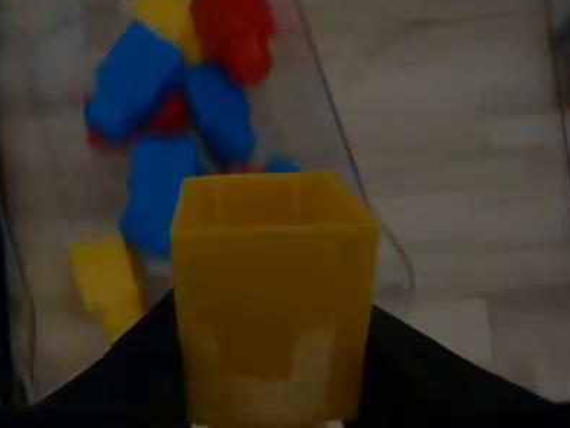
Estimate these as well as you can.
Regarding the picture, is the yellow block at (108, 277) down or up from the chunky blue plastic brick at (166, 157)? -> Down.
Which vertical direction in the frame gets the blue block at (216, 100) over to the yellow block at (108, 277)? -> Down.
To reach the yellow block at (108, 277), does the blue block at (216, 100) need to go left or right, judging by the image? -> Left.
